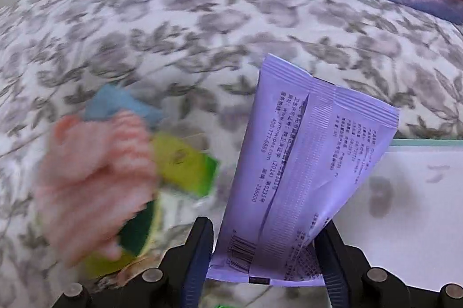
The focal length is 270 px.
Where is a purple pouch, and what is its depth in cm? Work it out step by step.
Location: (315, 137)
Endpoints: (237, 165), (352, 195)
Size in pixels = √((352 - 237)² + (195 - 165)²) = 119 px
True size ≈ 4.4 cm
Distance from the camera = focal length · true size / size in pixels = 270 · 4.4 / 119 = 10.0 cm
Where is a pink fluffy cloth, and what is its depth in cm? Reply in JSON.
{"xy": [96, 175], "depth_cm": 18.2}
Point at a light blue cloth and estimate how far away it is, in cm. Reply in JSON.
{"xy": [111, 99], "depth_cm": 23.9}
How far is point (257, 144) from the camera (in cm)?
9.8
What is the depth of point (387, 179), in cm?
26.1
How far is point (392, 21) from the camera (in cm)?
34.5
